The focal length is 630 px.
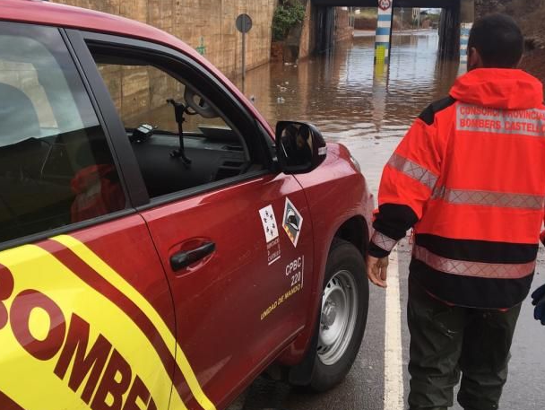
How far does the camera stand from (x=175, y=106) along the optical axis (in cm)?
306

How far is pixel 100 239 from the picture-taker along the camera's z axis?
1.67 m

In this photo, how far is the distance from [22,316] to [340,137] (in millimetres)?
11931

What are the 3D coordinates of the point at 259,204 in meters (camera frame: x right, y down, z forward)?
(-0.05, 0.00, 2.42)

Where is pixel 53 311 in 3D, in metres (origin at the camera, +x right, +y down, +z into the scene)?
(-0.51, 0.25, 1.46)

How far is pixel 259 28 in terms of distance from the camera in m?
33.9

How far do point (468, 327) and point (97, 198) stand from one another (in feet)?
5.25

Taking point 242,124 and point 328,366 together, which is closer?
point 242,124

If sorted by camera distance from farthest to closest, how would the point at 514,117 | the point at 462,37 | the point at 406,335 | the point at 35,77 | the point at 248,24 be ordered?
the point at 462,37 > the point at 248,24 > the point at 406,335 > the point at 514,117 > the point at 35,77

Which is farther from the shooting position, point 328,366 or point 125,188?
point 328,366

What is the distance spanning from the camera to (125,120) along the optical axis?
2.42 m

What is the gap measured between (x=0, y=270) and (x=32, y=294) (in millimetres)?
90

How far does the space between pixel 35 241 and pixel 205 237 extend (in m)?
0.63

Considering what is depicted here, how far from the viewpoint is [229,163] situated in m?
2.86

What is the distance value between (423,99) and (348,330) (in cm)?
1829

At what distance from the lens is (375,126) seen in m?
14.8

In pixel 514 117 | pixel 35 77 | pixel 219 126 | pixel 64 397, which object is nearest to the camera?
pixel 64 397

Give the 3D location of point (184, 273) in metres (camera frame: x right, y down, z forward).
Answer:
(-0.27, 0.21, 1.91)

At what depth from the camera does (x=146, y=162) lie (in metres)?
3.08

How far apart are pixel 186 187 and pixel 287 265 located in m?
0.66

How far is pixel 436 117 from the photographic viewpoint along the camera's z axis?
2252mm

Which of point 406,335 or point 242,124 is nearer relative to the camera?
point 242,124

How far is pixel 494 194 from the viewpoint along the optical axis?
2.28m
